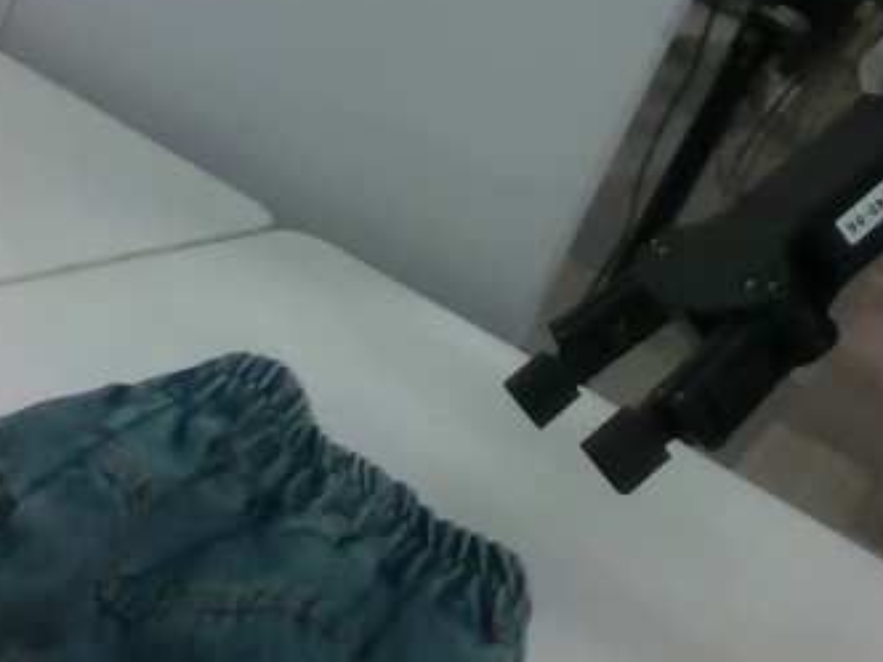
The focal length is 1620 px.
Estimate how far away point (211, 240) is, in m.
0.806
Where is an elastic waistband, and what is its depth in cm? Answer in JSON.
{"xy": [296, 469], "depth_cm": 52.2}
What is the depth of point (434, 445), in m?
0.677
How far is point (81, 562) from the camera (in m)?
0.448
